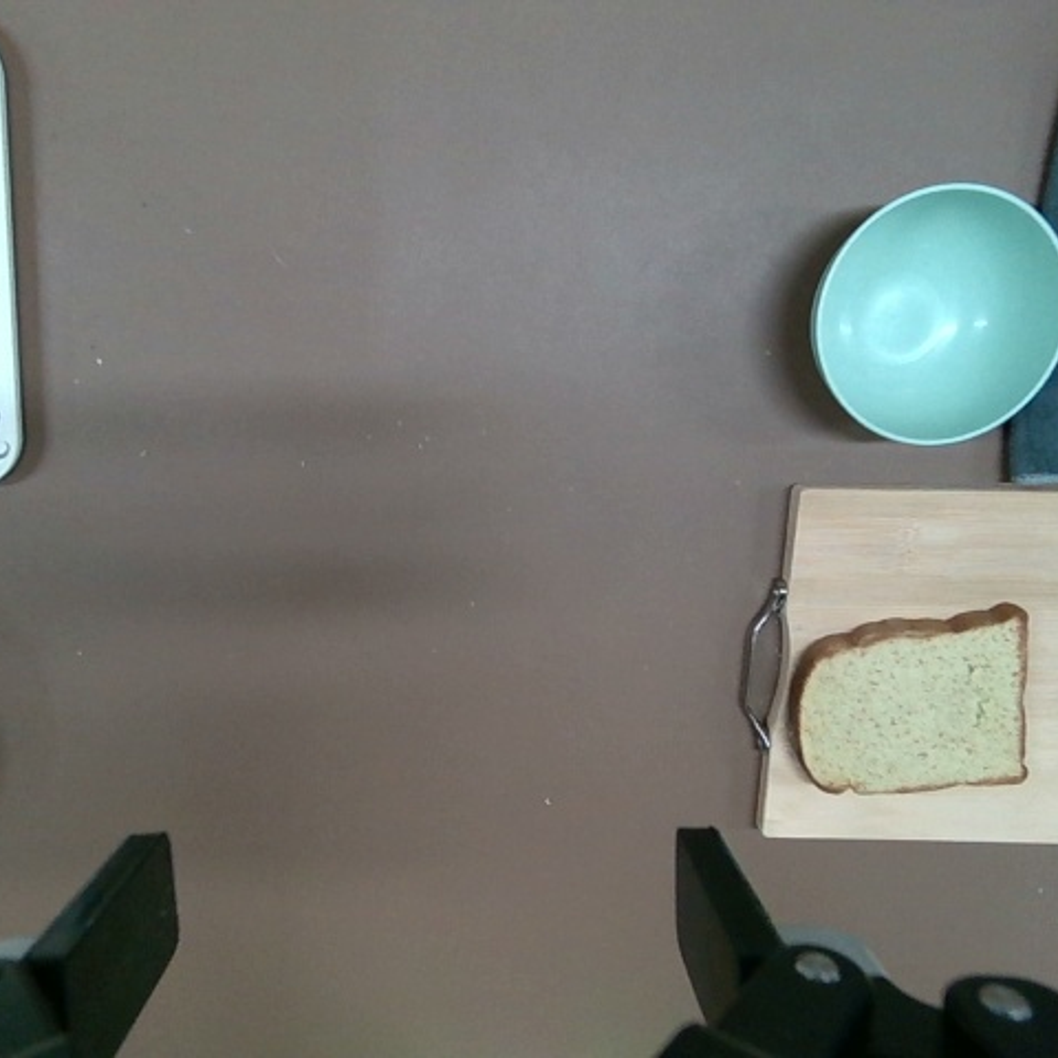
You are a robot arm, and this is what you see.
### Judging by the image, how wide do you think the slice located at (907, 706) is, in centimeters?
13.9 centimeters.

### Tell me how far into the scene the cutting board sits, measured from the camera. I need it in centimeters.
51.9 centimeters.

